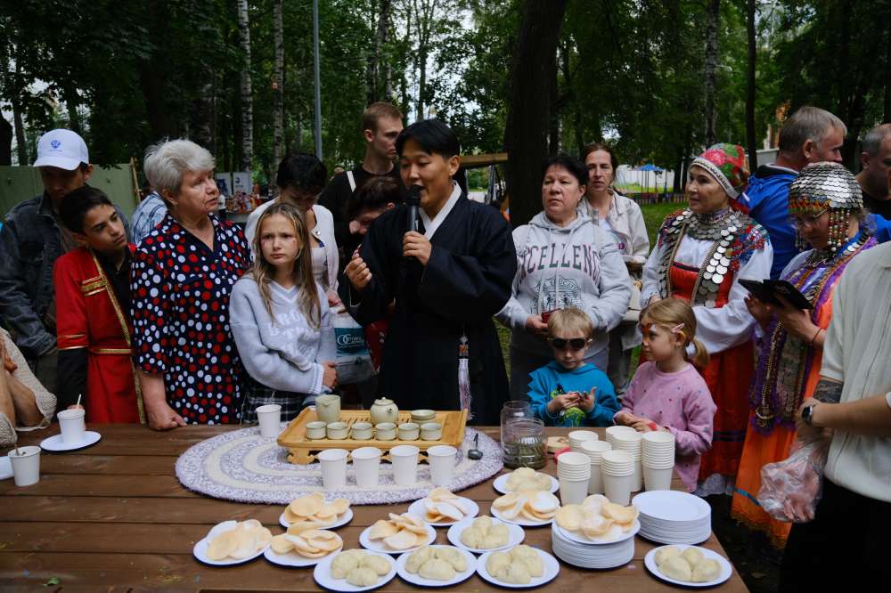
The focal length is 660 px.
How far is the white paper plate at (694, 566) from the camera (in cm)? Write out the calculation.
Edge pixels: (644, 566), (732, 566)
Real span ≈ 19.8 cm
Span in the image = 732 - 644 = 88 px
Distance = focal length · real span / span in the image = 660 · 19.8 / 88 = 148.5 cm
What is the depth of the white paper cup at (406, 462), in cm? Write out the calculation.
Edge pixels: (405, 444), (404, 485)
Real span ≈ 11.8 cm
Span in the image = √((405 - 404)² + (485 - 444)²) = 41 px
Distance = focal length · real span / span in the image = 660 · 11.8 / 41 = 190.0 cm
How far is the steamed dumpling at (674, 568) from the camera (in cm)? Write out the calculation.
Edge pixels: (658, 568), (691, 568)
Real span ≈ 7.2 cm
Span in the image = 691 - 658 = 33 px
Distance = focal length · real span / span in the image = 660 · 7.2 / 33 = 144.0 cm
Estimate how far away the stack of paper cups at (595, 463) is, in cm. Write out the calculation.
Edge pixels: (595, 440), (595, 494)
Real span ≈ 15.2 cm
Span in the image = 494 - 440 = 54 px
Distance = focal length · real span / span in the image = 660 · 15.2 / 54 = 185.8 cm
